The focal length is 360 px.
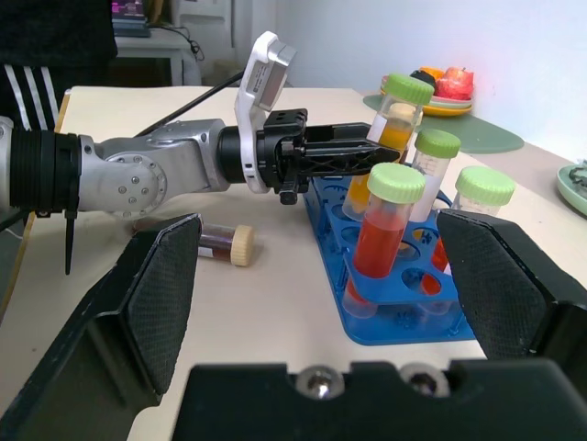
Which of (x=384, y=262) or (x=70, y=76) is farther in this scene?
(x=70, y=76)

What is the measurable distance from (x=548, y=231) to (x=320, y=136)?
0.29 metres

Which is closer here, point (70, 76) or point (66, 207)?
point (66, 207)

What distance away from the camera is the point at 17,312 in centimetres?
24.2

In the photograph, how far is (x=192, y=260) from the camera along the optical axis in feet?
0.32

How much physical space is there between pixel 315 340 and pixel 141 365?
7.82 inches

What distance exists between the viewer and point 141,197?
10.62 inches

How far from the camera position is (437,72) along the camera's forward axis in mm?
793

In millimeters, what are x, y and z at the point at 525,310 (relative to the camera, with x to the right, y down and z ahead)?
(43, 17, 67)

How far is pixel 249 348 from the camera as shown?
240 millimetres

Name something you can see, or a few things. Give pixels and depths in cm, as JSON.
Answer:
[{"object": "blue rack", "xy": [404, 317], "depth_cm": 26.3}]

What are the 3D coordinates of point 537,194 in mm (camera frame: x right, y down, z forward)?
(331, -35, 484)

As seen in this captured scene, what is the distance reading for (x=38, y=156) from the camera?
0.764ft

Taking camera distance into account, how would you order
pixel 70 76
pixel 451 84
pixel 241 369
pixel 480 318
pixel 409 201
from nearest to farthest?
1. pixel 241 369
2. pixel 480 318
3. pixel 409 201
4. pixel 451 84
5. pixel 70 76

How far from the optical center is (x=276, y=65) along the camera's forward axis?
0.25 metres

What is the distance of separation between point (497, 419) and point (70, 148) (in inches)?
10.84

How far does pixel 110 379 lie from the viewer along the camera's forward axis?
0.06 m

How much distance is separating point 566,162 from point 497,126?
0.16 metres
